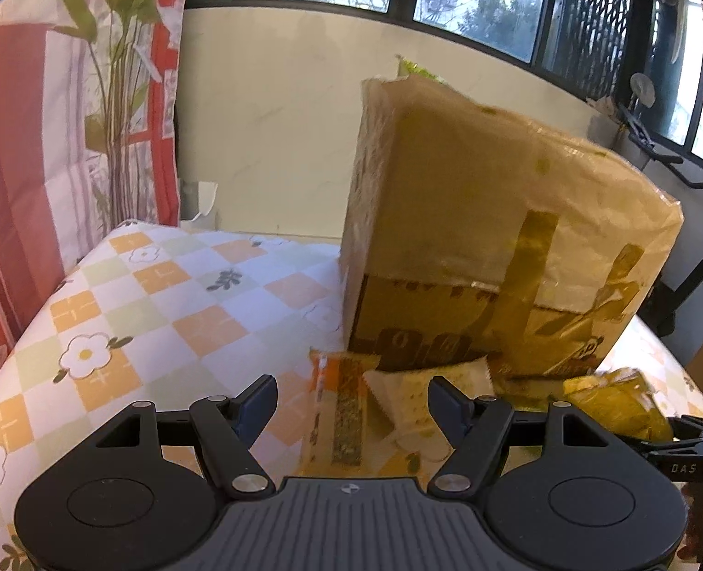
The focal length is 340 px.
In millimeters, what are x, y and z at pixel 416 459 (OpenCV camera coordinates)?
(47, 125, 222)

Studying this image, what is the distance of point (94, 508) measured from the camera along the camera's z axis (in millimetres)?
41

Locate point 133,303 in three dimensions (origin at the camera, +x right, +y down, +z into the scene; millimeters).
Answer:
(-223, 16, 300)

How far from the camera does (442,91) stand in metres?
0.17

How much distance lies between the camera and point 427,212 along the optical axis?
0.21 metres

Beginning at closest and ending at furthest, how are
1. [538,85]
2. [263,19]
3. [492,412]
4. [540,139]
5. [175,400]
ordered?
[492,412] → [540,139] → [175,400] → [263,19] → [538,85]

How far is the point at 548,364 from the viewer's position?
0.960 feet

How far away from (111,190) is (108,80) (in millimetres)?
177

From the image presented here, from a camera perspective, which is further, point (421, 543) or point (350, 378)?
point (350, 378)

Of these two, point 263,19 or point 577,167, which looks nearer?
point 577,167

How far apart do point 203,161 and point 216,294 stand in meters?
1.12

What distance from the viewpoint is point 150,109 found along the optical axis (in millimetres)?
482

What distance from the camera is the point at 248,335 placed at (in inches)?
11.73

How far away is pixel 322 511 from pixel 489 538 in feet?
0.10

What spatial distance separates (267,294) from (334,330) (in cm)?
8.6

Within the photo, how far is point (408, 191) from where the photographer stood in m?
0.20

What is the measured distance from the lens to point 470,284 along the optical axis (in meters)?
0.24
